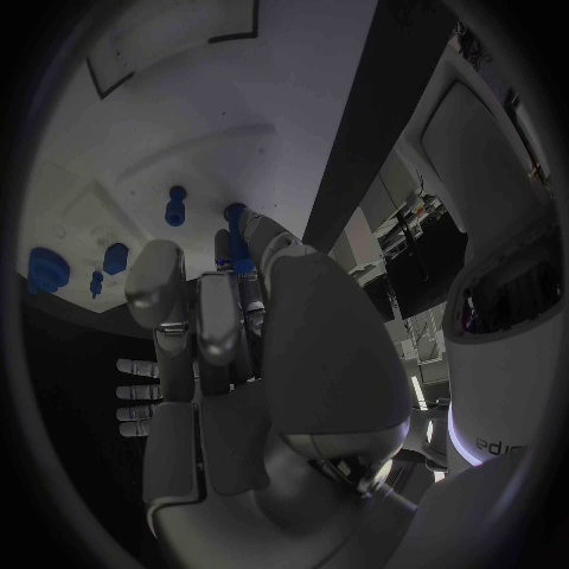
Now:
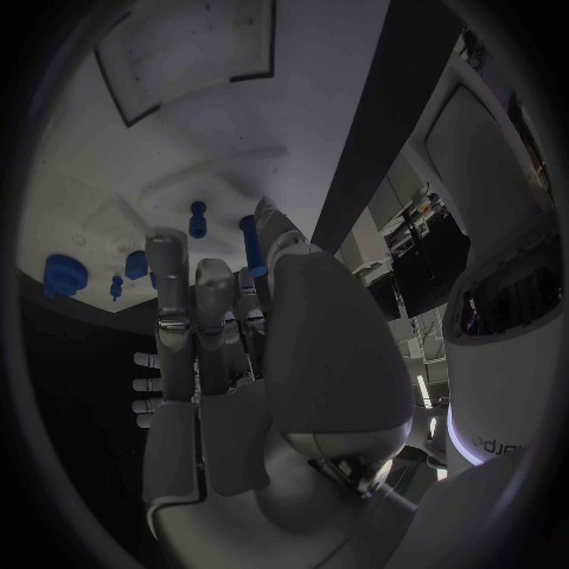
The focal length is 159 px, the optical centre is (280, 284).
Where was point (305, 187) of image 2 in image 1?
[295, 175]
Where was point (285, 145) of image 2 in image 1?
[272, 123]
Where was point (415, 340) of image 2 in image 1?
[409, 342]
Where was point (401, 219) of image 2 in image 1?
[395, 221]
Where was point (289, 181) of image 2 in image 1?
[278, 167]
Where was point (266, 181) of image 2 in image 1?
[251, 165]
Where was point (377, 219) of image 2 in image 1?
[371, 220]
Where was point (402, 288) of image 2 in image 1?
[396, 290]
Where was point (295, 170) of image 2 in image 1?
[284, 153]
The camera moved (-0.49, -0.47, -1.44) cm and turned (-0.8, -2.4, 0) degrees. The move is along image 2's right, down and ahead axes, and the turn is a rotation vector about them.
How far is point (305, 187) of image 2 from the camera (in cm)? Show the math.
Match in image 1: (295, 175)
Lens distortion: too large to triangulate
Depth by eye ≈ 13.5 cm
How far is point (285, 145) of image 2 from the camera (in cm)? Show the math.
Match in image 1: (272, 123)
Lens distortion: too large to triangulate
Depth by eye ≈ 9.3 cm
